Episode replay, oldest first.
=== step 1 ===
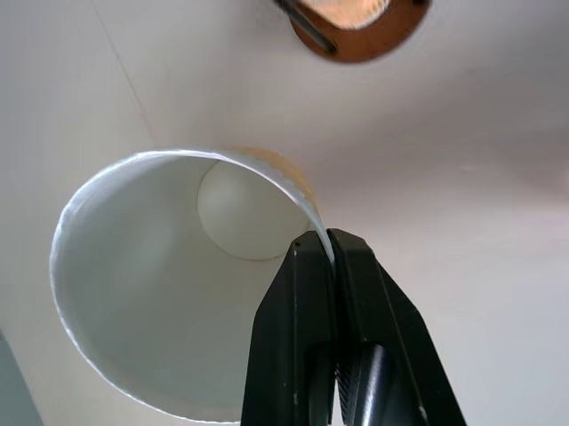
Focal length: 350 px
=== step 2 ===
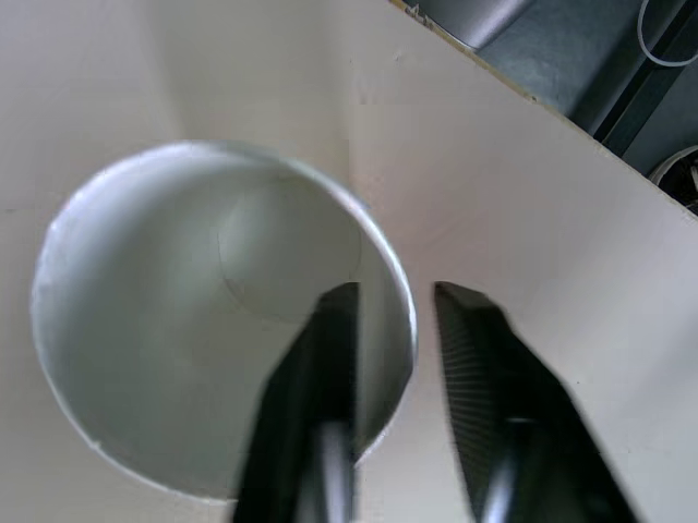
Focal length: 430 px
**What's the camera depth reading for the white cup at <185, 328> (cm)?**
11.6 cm.

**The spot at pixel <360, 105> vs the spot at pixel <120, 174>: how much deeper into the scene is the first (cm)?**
7.8 cm.

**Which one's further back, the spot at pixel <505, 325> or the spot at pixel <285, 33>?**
The spot at pixel <285, 33>.

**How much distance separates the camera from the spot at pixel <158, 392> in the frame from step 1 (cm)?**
9.1 cm.

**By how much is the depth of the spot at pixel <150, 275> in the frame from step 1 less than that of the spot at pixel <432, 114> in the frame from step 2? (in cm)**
3.0 cm.

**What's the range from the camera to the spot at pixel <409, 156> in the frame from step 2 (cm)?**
16.0 cm.

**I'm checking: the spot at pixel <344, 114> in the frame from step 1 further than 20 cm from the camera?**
Yes.

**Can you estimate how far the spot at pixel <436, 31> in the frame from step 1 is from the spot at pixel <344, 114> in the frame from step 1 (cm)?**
8.0 cm.

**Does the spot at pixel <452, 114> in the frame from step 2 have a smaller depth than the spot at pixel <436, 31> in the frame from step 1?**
Yes.

